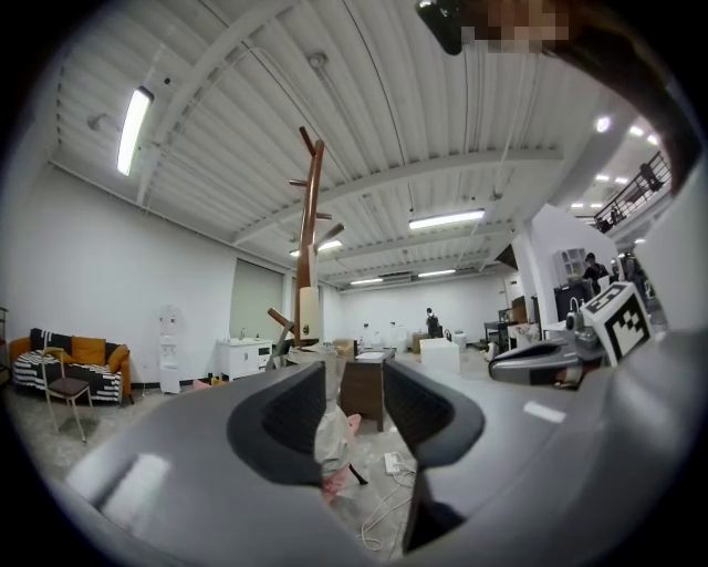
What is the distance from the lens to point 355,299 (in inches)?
238.95

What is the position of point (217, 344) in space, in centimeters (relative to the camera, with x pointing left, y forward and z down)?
(247.0, 236.3, 112.5)

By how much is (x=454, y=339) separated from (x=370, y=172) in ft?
18.02

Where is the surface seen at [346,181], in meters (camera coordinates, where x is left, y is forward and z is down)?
(0.117, 1.906, -1.267)

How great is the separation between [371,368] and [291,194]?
2.35 meters

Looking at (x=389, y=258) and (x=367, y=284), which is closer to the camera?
(x=389, y=258)

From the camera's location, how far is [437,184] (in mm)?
1938

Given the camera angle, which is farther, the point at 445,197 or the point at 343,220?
the point at 343,220

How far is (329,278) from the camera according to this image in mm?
5458

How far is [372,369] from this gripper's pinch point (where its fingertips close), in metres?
1.59

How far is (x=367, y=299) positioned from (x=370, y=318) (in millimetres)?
680

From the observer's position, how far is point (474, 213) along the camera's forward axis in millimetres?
2014

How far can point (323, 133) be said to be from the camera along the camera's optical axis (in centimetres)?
126.5

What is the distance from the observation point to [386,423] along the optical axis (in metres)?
1.46

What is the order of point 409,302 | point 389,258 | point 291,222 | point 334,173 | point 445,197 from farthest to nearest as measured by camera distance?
point 409,302 → point 389,258 → point 291,222 → point 445,197 → point 334,173

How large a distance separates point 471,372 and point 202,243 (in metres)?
5.71

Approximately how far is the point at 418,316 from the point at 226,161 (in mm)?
6001

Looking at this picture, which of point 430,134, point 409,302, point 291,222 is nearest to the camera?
point 430,134

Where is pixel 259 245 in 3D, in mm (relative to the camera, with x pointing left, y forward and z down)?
(2161, 3384, -820)

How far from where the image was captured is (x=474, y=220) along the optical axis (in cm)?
277.8

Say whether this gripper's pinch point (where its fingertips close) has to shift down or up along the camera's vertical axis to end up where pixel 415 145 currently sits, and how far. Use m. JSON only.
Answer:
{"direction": "up", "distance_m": 1.495}

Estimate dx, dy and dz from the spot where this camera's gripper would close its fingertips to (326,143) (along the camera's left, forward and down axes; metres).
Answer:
(0.300, 1.265, -1.441)

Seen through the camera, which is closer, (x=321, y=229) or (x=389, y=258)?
(x=321, y=229)

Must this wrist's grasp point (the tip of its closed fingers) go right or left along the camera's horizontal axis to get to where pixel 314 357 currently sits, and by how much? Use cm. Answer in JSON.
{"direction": "left", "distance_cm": 6.7}

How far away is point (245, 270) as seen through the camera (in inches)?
126.63

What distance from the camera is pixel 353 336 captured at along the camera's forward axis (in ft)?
19.38

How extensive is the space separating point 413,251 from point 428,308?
2.28m
